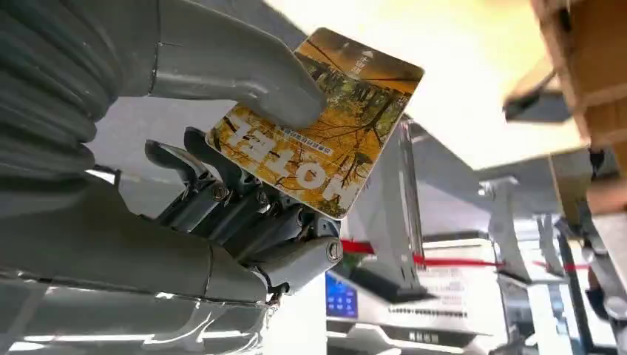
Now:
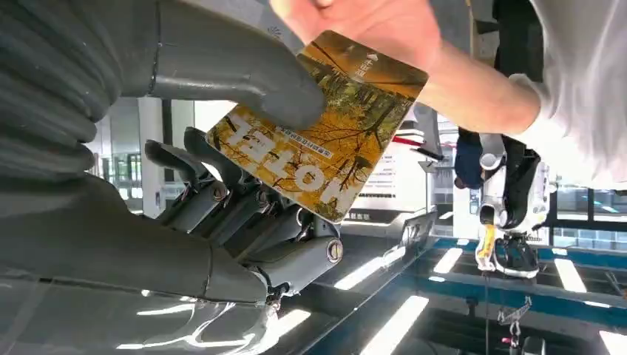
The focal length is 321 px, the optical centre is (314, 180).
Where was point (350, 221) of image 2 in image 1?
[416, 343]
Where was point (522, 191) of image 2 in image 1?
out of view
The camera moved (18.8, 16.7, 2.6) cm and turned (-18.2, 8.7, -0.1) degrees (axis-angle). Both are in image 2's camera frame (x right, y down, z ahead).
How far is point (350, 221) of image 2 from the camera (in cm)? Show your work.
Match in image 1: (416, 343)
Lens distortion: small
Corrected for the turn = (416, 343) rotated by (18.2, -8.7, 0.1) degrees = (357, 226)
Disparity in x = 357 - 350 = 7 px, too small to triangulate
Depth ~ 800.0 cm
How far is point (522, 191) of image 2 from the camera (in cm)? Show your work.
Match in image 1: out of view, so can't triangulate
Depth ~ 169.1 cm
